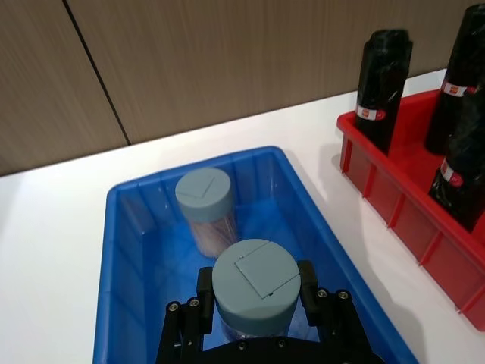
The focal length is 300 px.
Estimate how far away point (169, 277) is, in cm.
28.7
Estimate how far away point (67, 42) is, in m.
0.367
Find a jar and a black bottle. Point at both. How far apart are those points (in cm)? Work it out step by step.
Jar: pixel (204, 195), depth ~ 25.0 cm
Black bottle: pixel (384, 68), depth ~ 26.6 cm
Gap across the image ~ 19.5 cm
Depth gap = 26.6 - 25.0 = 1.6 cm
Distance = sqrt(gap across the image**2 + depth gap**2) = sqrt(19.5**2 + 1.6**2) = 19.6 cm
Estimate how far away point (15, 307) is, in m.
0.287
